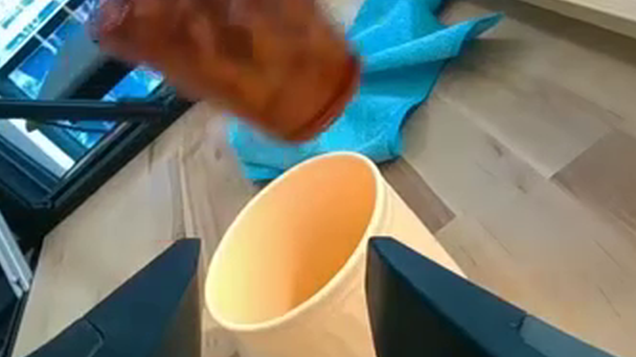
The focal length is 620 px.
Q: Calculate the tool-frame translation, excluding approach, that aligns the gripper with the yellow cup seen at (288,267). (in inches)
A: 0.5 inches to the right / 3.5 inches down
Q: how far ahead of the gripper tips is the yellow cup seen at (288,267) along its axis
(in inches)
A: 5.9 inches
